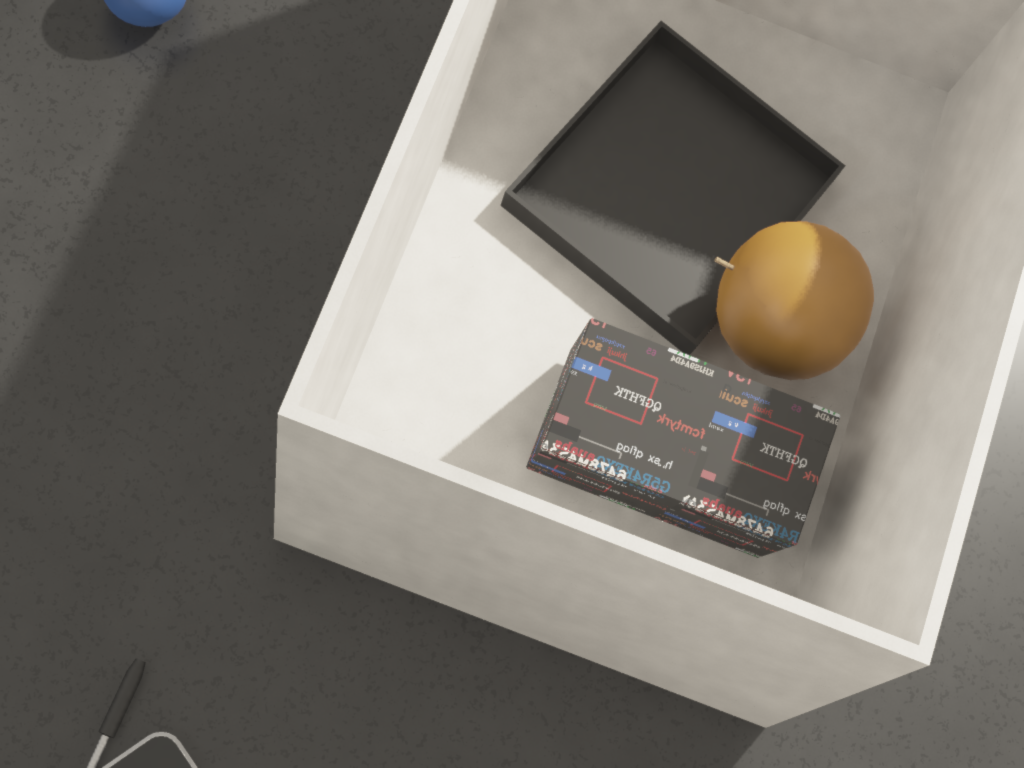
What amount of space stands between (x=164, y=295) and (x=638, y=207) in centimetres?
25.3

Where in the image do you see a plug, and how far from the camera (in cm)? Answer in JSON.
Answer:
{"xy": [118, 708], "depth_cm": 80.3}

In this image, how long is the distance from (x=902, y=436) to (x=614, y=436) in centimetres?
13.1

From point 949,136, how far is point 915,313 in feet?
0.425

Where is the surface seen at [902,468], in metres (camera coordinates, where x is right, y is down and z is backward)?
(0.173, 0.037, -0.762)

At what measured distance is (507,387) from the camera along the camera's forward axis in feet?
2.891

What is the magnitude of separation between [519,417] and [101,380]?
0.689 feet

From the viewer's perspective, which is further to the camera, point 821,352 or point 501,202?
point 501,202

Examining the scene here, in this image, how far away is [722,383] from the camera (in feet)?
2.658

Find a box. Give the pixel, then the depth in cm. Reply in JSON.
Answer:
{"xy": [683, 441], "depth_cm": 80.3}

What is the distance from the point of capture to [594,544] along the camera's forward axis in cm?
65.0

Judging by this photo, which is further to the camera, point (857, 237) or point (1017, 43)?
point (857, 237)

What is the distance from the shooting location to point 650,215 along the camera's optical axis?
3.011 feet

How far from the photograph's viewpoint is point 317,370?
662 millimetres

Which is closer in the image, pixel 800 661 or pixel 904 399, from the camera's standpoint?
pixel 800 661

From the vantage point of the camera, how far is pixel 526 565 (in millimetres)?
717

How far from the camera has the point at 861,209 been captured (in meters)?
0.940

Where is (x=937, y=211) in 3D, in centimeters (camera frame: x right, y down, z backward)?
(21.9, -8.9, -88.5)

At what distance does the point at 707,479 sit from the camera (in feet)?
2.629
